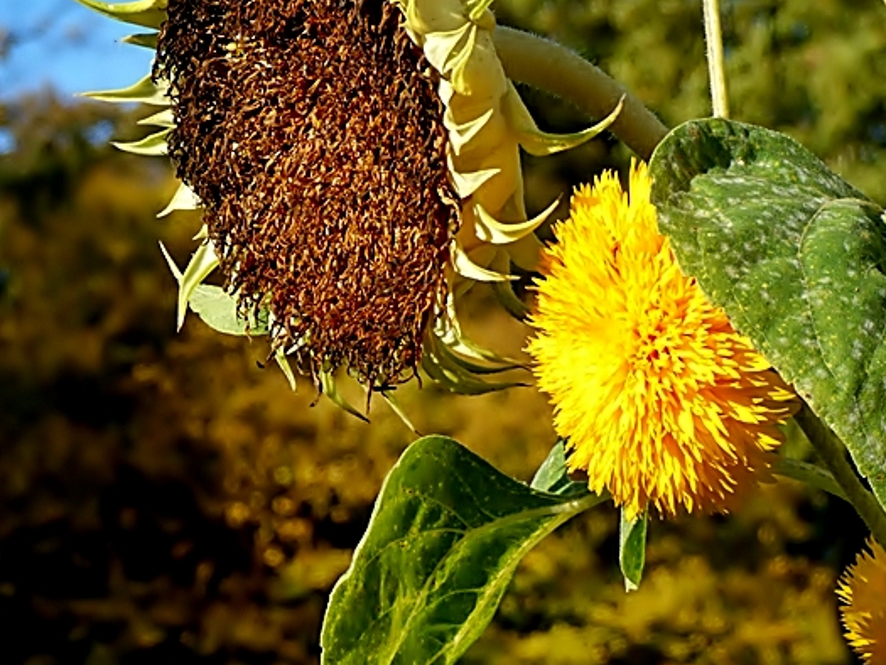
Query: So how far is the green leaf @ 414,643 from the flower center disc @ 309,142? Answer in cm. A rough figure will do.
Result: around 15 centimeters
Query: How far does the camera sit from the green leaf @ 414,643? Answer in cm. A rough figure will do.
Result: around 75 centimeters
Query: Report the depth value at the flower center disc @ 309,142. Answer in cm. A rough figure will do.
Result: around 74 centimeters
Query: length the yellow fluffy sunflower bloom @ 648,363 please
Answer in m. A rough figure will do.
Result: around 0.09 meters
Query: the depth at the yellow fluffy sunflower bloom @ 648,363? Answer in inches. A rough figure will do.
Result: around 28 inches
